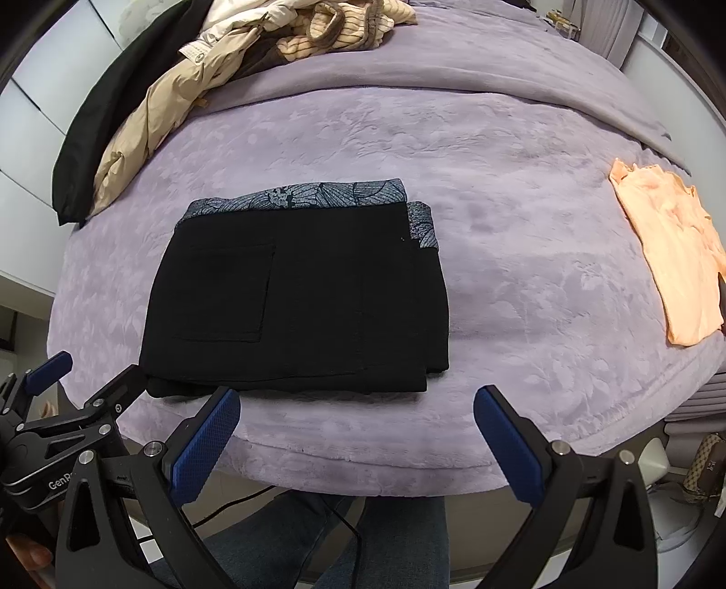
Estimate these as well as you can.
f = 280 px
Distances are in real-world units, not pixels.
distance between point (455, 383) and point (453, 205)	20.2 cm.
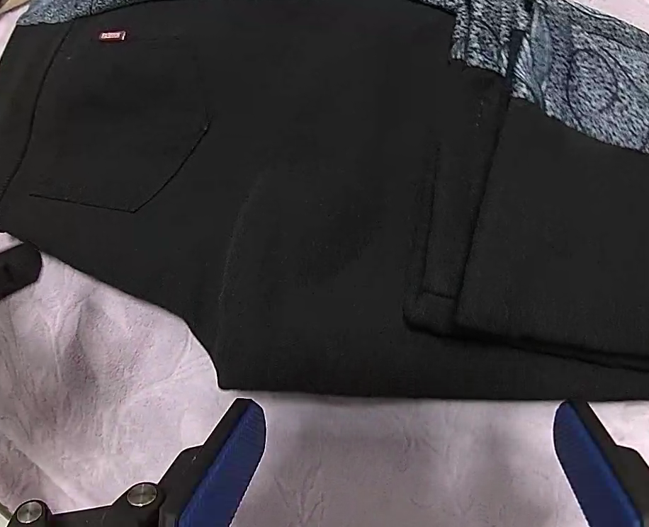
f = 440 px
distance between point (283, 300) and point (251, 111)	9.2 cm.
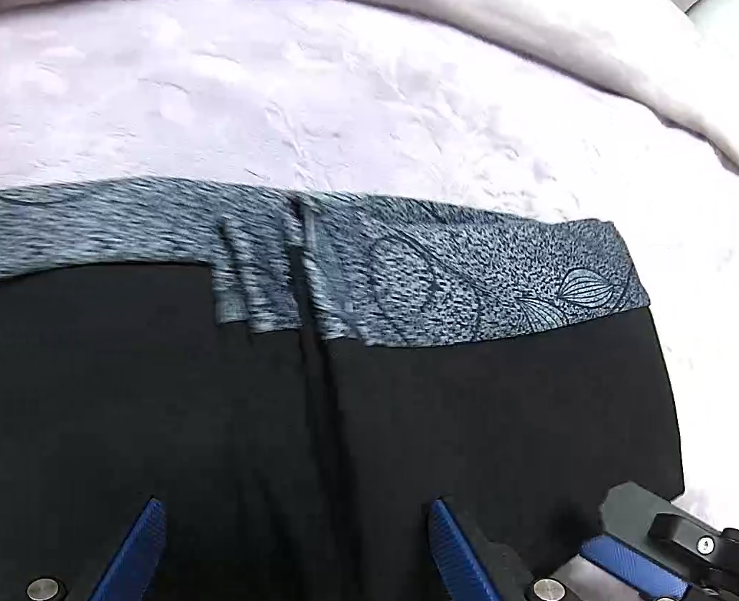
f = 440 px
distance between point (447, 444) and point (579, 447)	6.4 cm.
